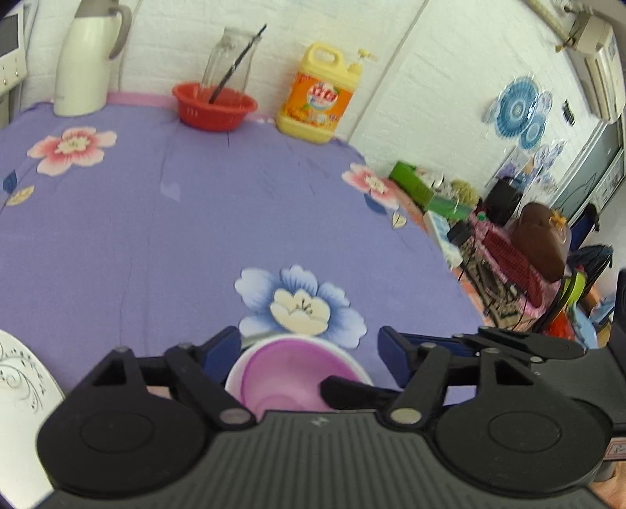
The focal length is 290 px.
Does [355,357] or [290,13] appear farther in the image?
[290,13]

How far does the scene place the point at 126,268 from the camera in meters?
0.24

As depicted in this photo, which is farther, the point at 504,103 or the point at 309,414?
the point at 504,103

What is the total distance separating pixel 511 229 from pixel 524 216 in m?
0.10

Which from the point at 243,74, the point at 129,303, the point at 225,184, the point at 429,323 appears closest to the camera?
the point at 129,303

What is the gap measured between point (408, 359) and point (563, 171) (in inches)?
87.91

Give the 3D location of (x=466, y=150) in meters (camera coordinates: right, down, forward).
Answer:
(0.592, -0.450, 1.038)

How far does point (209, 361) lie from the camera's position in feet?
0.33

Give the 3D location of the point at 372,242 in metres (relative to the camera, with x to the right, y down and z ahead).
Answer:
(0.078, -0.027, 0.455)

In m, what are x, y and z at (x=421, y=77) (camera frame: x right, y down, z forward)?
(0.300, -0.559, 0.730)

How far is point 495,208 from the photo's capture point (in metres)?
1.29

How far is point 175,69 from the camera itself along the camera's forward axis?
505 mm

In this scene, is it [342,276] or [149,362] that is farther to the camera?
[342,276]

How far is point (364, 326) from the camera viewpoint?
321 millimetres

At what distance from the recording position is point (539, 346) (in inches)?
5.69

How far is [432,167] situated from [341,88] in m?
0.61

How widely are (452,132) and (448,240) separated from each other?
0.48 m

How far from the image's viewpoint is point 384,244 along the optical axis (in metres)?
0.47

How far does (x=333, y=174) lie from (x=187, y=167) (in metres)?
0.30

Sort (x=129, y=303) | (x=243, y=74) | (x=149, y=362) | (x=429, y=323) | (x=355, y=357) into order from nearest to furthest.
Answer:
(x=149, y=362), (x=129, y=303), (x=355, y=357), (x=429, y=323), (x=243, y=74)

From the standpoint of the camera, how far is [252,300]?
11.22 inches

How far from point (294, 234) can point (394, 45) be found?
0.66 m

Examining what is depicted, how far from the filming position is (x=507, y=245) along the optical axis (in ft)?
3.12
